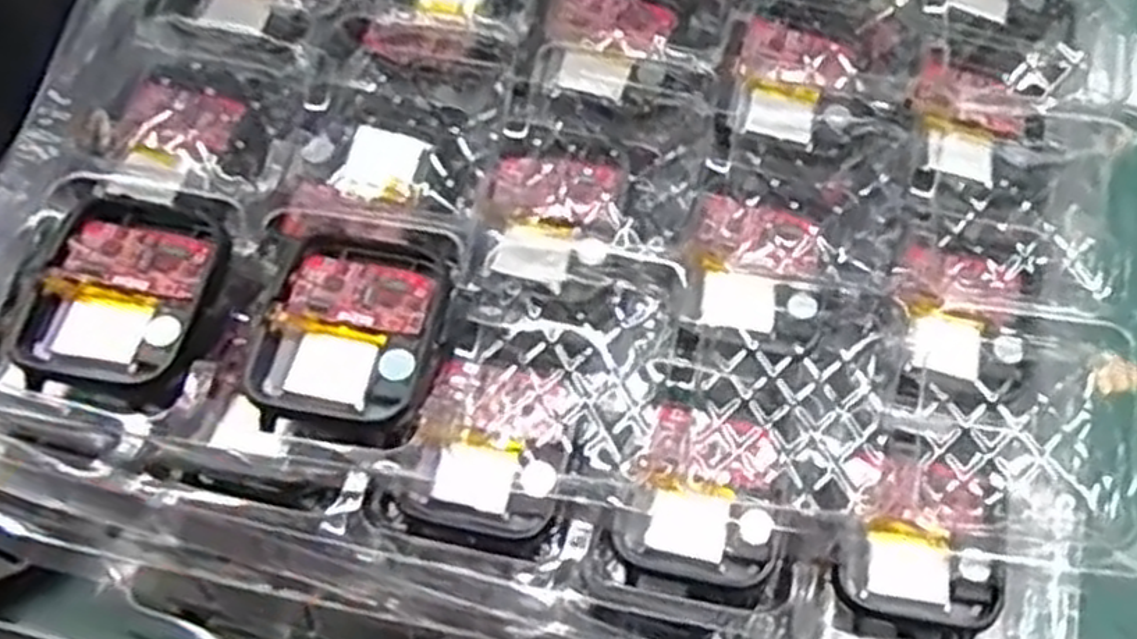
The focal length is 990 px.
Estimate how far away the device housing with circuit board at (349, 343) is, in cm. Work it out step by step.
Opposite edges: (382, 242), (334, 425)
Real size ~ 4.2 cm
Size in pixels = sqrt((382 - 334)**2 + (425 - 242)**2) = 189 px
Depth = focal length * real size / size in pixels = 990 * 4.2 / 189 = 22.0 cm
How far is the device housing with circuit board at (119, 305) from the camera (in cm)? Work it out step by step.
Opposite edges: (157, 204), (83, 383)
Real size ~ 4.2 cm
Size in pixels = sqrt((157 - 83)**2 + (383 - 204)**2) = 194 px
Depth = focal length * real size / size in pixels = 990 * 4.2 / 194 = 21.4 cm
